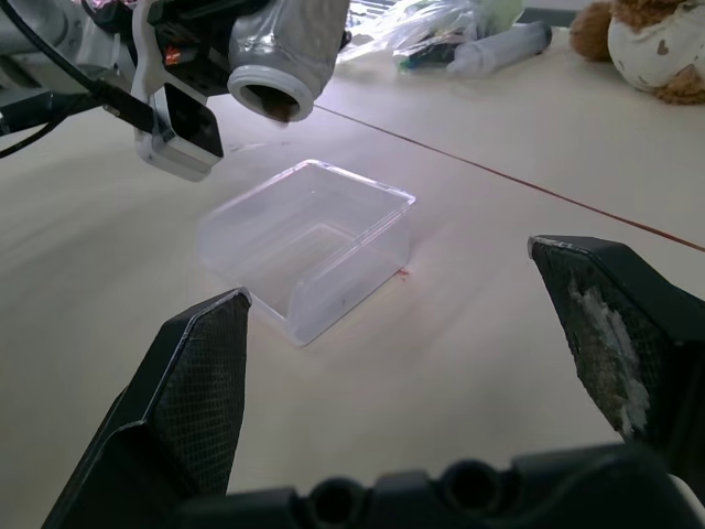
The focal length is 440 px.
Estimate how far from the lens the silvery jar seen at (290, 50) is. The camera sees the silvery jar seen at (290, 50) at a depth of 0.198 meters.
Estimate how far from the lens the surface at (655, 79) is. The camera sees the surface at (655, 79) at a depth of 0.364 meters.
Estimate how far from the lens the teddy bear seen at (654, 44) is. The camera sees the teddy bear seen at (654, 44) at a depth of 0.345 meters.
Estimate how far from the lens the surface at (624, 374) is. The camera sees the surface at (624, 374) at a depth of 0.067 meters.
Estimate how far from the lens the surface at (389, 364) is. The camera sees the surface at (389, 364) at a depth of 0.202 meters.
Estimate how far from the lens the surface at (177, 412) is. The camera sees the surface at (177, 412) at a depth of 0.064 meters.
